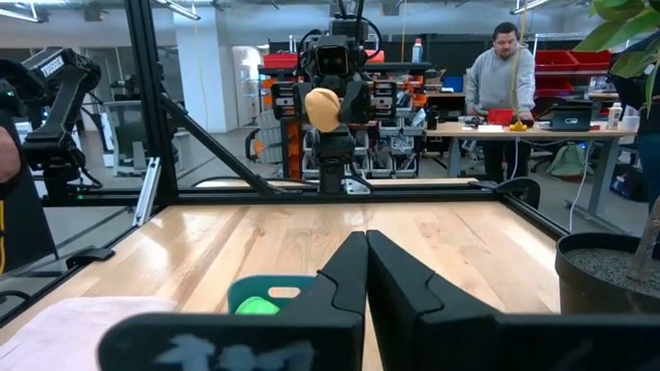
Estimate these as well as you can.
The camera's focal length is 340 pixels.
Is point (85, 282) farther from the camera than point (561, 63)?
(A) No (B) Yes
A
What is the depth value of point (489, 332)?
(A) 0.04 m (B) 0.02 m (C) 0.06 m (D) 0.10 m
A
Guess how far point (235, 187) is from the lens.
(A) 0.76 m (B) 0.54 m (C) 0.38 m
A
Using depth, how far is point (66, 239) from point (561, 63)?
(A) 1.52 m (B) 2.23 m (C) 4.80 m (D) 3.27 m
C
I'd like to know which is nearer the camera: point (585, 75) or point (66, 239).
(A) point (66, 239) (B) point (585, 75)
A
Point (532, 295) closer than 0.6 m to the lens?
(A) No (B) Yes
B
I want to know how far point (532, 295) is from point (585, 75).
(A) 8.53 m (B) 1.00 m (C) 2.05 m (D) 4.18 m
D
